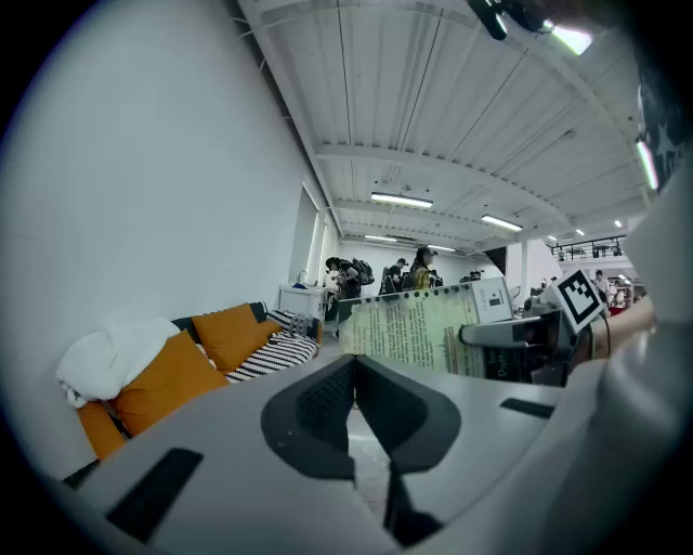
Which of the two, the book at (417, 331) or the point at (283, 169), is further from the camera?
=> point at (283, 169)
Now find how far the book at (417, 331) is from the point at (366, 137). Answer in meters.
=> 2.52
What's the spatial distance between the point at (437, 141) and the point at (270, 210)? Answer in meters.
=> 2.26
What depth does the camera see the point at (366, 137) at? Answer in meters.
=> 1.81
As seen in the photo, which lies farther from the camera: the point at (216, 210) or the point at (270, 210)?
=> point at (270, 210)
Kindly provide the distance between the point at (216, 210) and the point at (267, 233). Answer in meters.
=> 0.73
